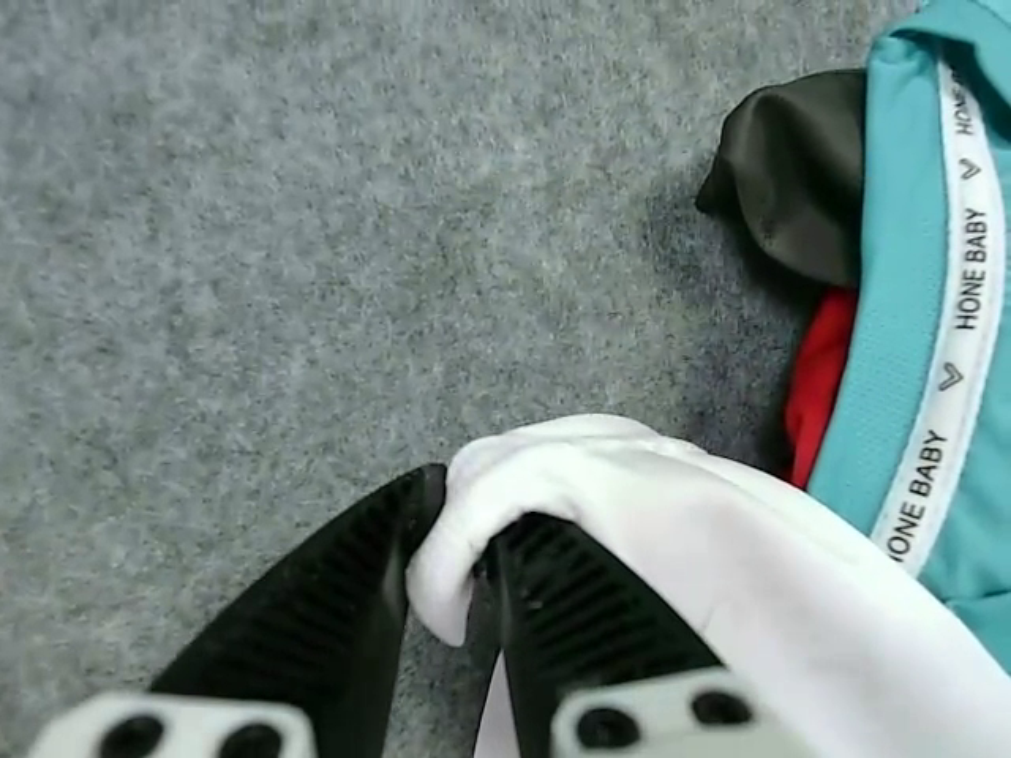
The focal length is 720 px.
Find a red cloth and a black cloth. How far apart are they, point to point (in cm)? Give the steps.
Red cloth: at (817, 381), depth ~ 16.4 cm
Black cloth: at (790, 166), depth ~ 16.8 cm
Difference across the image ~ 5.0 cm
Depth difference = 16.8 - 16.4 = 0.4 cm
Distance = sqrt(difference across the image**2 + depth difference**2) = sqrt(5.0**2 + 0.4**2) = 5.0 cm
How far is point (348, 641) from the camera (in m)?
0.088
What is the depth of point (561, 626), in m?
0.091
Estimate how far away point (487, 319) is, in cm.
17.8
